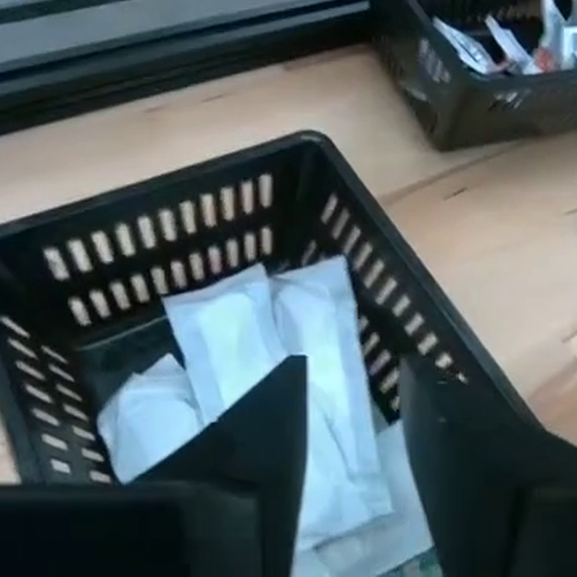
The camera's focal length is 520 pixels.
if the hand moves 0.04 meters straight ahead, does it still fall short of the white packets located at (260, 337)
True or false? true
If you want to line up with the white packets located at (260, 337), is it a left or a right move? I'm going with left.
